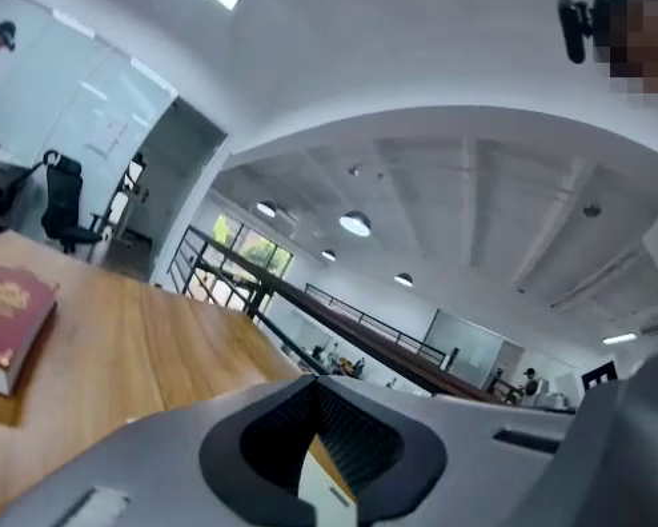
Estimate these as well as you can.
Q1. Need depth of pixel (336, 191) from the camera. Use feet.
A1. 15.7

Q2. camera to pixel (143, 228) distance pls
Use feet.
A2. 12.0

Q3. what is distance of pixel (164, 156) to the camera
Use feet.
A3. 11.6

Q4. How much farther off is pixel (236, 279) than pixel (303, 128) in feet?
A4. 15.9

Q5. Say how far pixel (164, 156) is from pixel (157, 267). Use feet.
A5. 10.8

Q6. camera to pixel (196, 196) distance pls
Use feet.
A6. 7.5

